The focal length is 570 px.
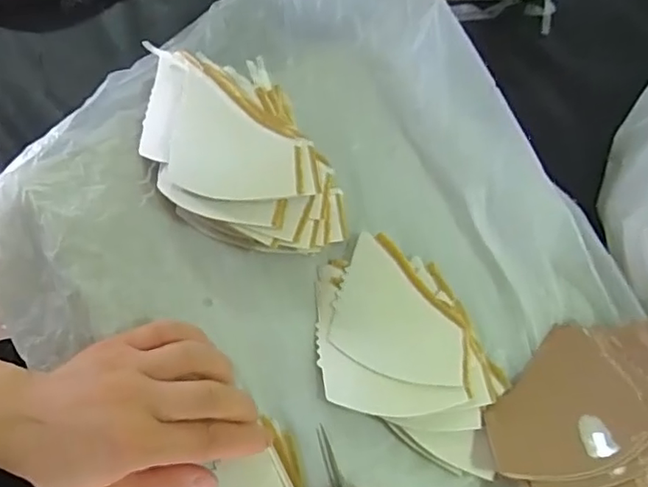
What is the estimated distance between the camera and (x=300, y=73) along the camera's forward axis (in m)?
0.41

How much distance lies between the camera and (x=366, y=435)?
1.068ft

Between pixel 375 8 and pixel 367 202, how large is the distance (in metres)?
0.14

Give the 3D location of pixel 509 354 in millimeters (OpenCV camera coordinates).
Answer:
(109, 68, 362)

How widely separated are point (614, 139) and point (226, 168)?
0.944 feet

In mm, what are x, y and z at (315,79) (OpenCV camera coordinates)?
(-9, -114, 413)

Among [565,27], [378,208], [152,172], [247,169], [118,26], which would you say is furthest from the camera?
[565,27]

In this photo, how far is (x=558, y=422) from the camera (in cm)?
32.5

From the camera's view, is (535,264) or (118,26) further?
(118,26)

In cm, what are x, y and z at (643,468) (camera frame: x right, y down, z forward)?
(15.3, 11.1, 30.1)

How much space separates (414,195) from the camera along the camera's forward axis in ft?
1.29

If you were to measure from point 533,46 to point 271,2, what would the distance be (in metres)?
0.21

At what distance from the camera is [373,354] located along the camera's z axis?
1.086 feet

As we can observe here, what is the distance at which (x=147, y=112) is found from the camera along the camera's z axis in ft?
1.21

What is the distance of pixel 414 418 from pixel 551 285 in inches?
5.10

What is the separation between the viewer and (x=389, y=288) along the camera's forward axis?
352mm

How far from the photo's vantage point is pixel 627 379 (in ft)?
1.10

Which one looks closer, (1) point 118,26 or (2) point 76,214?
(2) point 76,214

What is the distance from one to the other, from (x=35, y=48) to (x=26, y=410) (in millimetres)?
273

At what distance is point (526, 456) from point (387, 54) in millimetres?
267

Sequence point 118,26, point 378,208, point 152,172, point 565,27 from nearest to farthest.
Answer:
1. point 152,172
2. point 378,208
3. point 118,26
4. point 565,27

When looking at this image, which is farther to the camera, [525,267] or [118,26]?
[118,26]

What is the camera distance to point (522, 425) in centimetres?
32.7
